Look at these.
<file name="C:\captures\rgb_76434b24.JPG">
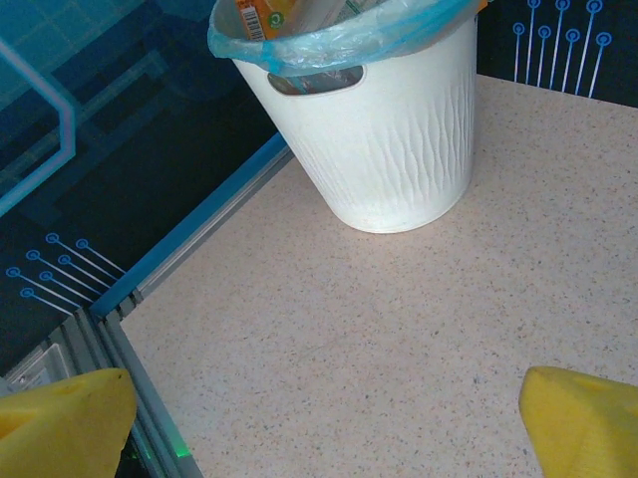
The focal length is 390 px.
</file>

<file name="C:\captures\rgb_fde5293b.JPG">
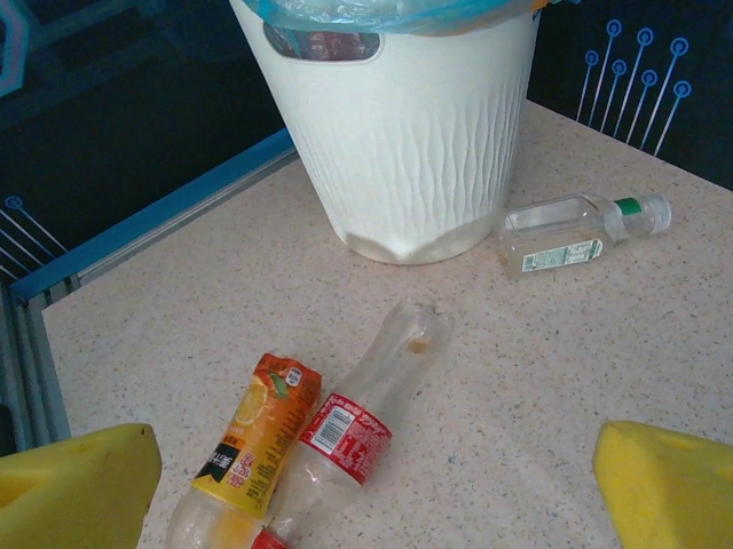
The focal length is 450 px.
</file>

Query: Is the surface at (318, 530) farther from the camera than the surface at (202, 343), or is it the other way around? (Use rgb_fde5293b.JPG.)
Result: the surface at (202, 343)
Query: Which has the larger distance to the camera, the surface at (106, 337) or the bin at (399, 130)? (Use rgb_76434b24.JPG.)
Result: the surface at (106, 337)
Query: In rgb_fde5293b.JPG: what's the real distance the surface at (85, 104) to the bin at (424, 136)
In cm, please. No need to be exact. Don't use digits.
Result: forty-six centimetres
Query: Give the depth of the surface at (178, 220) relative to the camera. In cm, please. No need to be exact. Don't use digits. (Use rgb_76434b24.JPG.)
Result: seventy-three centimetres
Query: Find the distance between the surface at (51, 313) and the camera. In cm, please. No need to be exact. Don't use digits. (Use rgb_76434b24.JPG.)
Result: sixty-five centimetres
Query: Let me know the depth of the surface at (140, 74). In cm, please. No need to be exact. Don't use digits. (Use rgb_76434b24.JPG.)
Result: fifty-seven centimetres
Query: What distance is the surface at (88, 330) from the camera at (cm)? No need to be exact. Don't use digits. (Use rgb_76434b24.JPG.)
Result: sixty-four centimetres
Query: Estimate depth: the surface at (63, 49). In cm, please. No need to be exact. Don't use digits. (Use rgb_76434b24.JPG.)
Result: fifty centimetres
